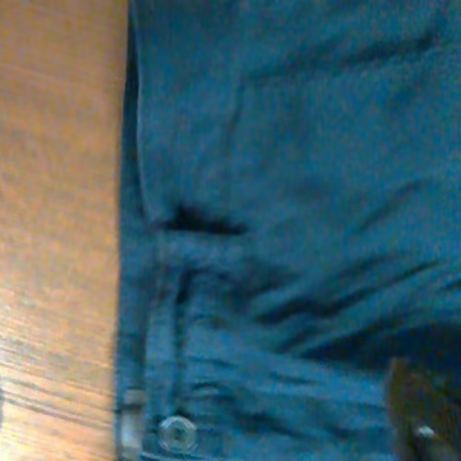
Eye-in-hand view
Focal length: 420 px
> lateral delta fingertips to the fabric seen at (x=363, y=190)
Right 79mm.
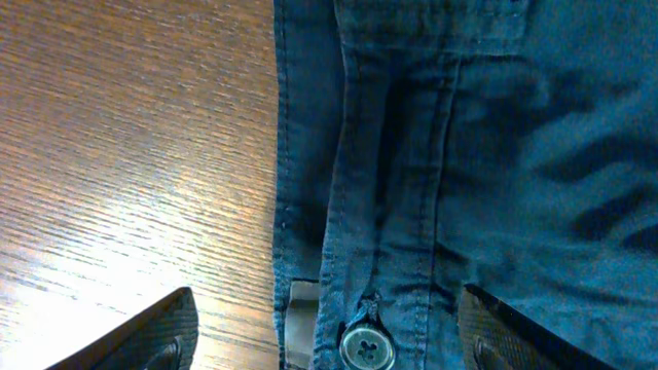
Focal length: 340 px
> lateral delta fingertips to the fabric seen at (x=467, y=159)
Right 43mm.
